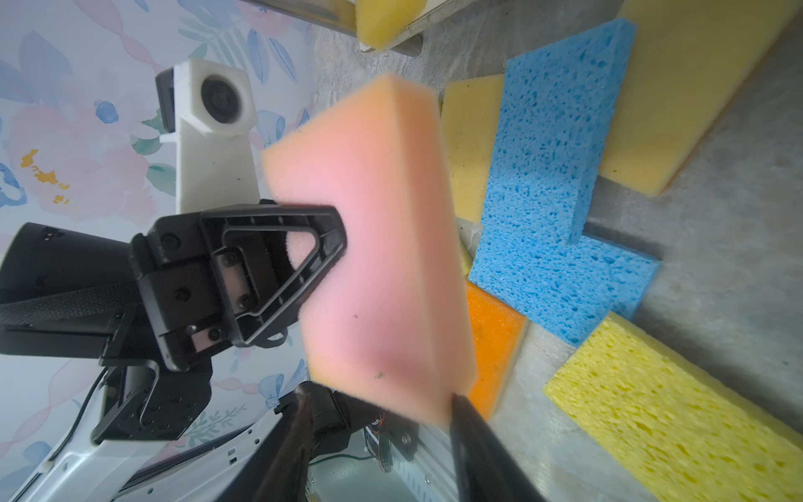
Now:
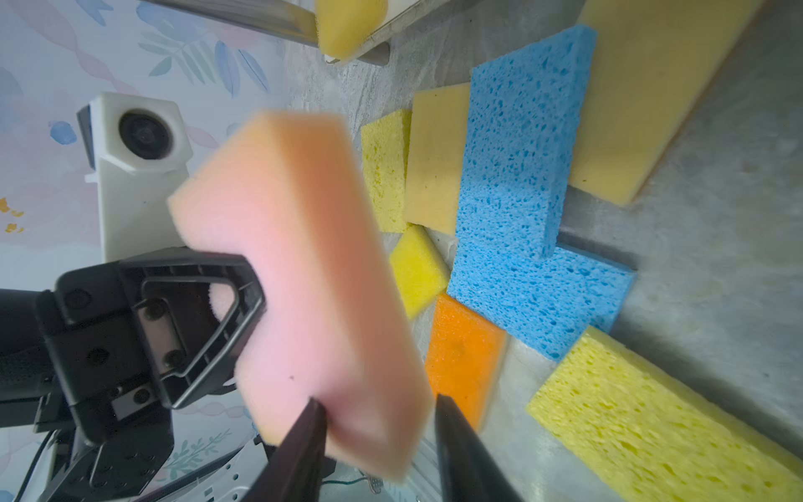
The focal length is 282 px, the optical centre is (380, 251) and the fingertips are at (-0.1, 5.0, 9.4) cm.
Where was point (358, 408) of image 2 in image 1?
[415, 346]
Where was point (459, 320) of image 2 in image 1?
[479, 305]
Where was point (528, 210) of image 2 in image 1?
[557, 197]
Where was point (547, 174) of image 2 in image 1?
[579, 163]
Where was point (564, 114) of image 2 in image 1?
[599, 105]
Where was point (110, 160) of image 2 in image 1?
[190, 121]
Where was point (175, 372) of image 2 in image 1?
[250, 312]
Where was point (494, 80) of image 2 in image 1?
[530, 72]
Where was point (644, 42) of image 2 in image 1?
[684, 37]
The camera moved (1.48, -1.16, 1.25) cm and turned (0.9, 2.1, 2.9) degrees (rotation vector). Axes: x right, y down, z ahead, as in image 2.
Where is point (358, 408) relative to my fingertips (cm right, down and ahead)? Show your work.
Match in image 1: (415, 346)
Lens distortion: small
Corrected for the turn = (415, 346) rotated by (-0.9, -2.1, -2.9) degrees = (410, 349)
Disparity in y = 349 − 408 = -59 px
Pixels from centre = 349 − 251 = 98 px
Depth = (focal length × move down − pixels from centre × move ahead) ÷ disparity = (282 × (-1.16) − 98 × 1.25) ÷ (-59) = (-327.12 − 122.5) ÷ (-59) = -449.62 ÷ (-59) = 7.6 cm
Right of the camera ≈ -0.6 cm
Down from the camera ≈ 4.0 cm
Offset = (right, down, depth) − fingertips = (-0.6, 4.0, 7.6) − (-0.1, 5.0, 9.4) = (-0.5, -1.0, -1.8) cm
Would closing now pinch that exact spot? maybe
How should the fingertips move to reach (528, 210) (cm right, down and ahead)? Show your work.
Match in image 1: (557, 197)
Lens distortion: small, but non-square pixels can throw off triangulation
Estimated depth ≈ 17.8 cm
Right of the camera ≈ 9.4 cm
Down from the camera ≈ -2.4 cm
Offset = (right, down, depth) − fingertips = (9.4, -2.4, 17.8) − (-0.1, 5.0, 9.4) = (9.5, -7.4, 8.4) cm
Would closing now pinch that exact spot? no
